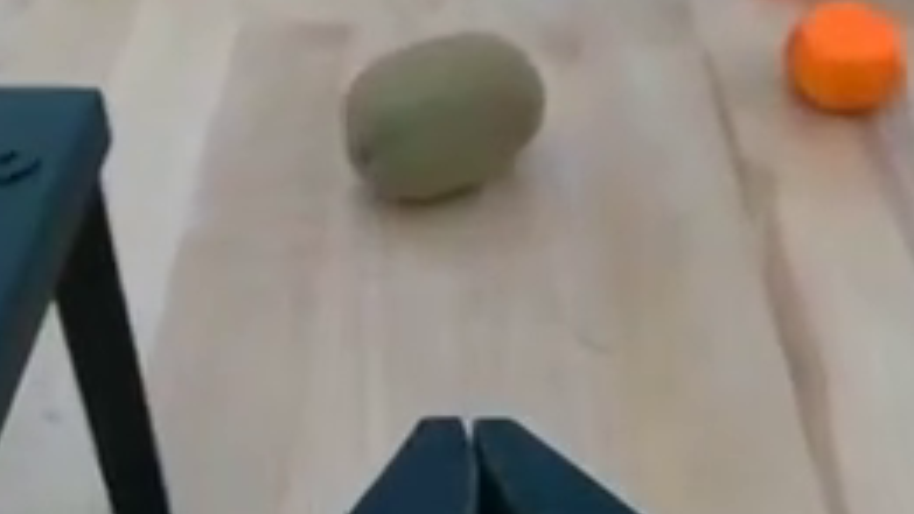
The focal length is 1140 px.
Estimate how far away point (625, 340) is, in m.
0.333
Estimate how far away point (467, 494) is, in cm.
8.7
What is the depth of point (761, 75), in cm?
43.4
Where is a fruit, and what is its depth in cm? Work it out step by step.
Location: (446, 117)
Edges: (349, 148), (542, 84)
Span in pixels = sqrt((542 - 349)^2 + (148 - 84)^2) = 203 px
Real span: about 6.9 cm
Distance = focal length * real span / span in pixels = 1140 * 6.9 / 203 = 38.7 cm
